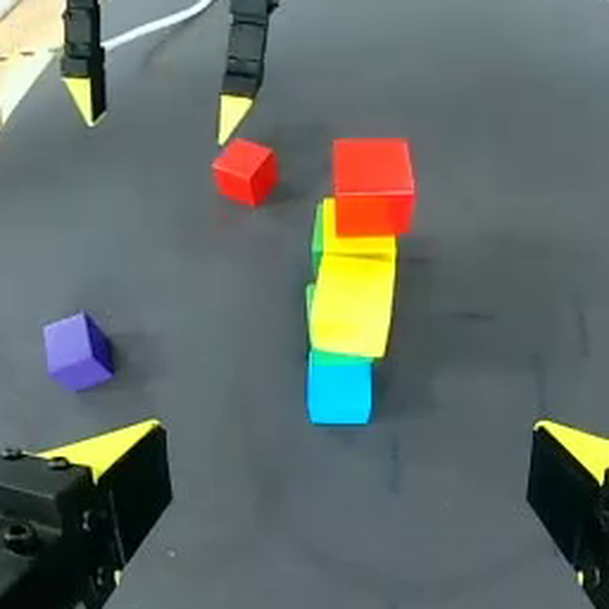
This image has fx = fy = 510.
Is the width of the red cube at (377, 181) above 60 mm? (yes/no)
no

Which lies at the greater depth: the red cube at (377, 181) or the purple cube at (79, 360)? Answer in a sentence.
When the red cube at (377, 181) and the purple cube at (79, 360) are compared by camera distance, the farther is the purple cube.

